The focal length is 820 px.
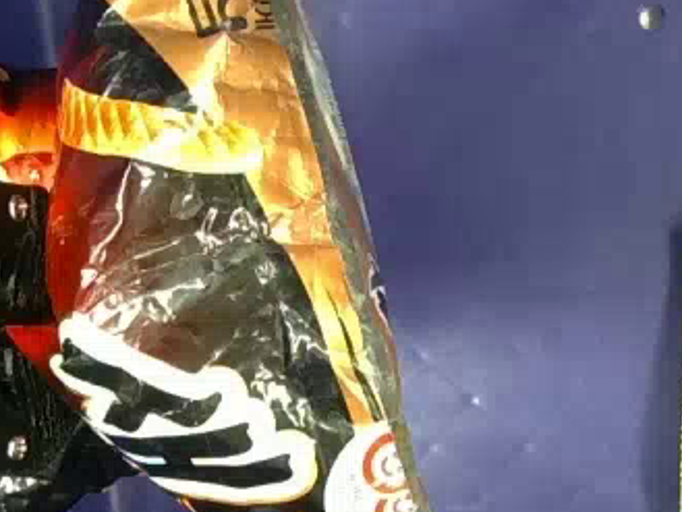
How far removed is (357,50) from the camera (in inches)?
8.73

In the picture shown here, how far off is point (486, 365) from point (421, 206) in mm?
46

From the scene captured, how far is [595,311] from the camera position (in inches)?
8.18

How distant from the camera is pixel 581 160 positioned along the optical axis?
206 millimetres

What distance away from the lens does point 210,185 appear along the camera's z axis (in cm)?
10.8

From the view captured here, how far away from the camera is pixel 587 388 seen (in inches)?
8.28

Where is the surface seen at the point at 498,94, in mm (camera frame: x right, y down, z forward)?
(40, -41, 211)

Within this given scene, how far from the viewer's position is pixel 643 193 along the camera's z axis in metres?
0.20

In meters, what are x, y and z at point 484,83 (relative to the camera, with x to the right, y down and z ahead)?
(0.037, -0.044, 0.212)

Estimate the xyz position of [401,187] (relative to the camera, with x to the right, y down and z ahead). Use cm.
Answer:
(1.6, -1.8, 22.1)

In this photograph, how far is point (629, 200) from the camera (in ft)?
0.67

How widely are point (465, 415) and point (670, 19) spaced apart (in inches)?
4.45

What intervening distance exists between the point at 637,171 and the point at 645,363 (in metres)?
0.05

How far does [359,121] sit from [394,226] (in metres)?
0.03

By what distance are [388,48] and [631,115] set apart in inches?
2.54

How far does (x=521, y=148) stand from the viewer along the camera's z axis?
0.21 m

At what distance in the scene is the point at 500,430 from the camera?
0.720ft

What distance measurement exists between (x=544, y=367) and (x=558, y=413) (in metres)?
0.01
